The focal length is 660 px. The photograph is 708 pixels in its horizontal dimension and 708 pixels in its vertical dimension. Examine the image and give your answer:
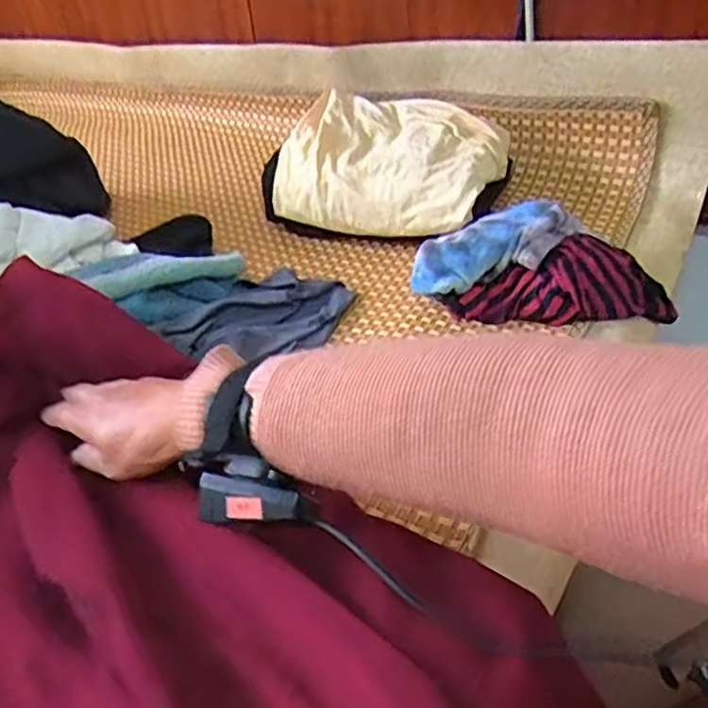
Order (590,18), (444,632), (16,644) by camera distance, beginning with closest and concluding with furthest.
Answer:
(444,632)
(16,644)
(590,18)

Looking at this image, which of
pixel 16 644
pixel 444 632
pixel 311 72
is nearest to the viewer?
pixel 444 632

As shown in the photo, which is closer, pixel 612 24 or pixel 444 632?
pixel 444 632

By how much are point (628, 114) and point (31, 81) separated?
1136 millimetres

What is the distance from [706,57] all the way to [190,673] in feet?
2.518

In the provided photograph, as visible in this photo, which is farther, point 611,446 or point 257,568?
point 257,568

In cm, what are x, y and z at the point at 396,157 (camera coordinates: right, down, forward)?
(4.9, -22.5, 75.1)

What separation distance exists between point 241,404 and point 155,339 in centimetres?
21.4

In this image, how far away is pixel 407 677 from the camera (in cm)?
34.7

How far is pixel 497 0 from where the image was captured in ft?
2.616

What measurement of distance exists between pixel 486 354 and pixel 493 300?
13.25 inches

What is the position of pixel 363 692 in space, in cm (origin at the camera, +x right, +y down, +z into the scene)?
(0.5, 18.1, 35.1)

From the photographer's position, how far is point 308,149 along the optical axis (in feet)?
2.544

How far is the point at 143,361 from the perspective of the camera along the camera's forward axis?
0.555 m

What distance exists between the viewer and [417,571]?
38.5cm

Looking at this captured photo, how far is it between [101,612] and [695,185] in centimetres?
74.9

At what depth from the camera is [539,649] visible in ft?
1.241

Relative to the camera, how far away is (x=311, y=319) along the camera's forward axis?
65.6 centimetres

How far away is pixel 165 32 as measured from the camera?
1.083m

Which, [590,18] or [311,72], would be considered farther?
[311,72]

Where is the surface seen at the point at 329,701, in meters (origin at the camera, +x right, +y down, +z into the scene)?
(-0.013, 0.188, 0.355)

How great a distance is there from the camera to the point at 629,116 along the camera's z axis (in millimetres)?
771

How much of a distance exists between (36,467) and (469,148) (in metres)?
0.555
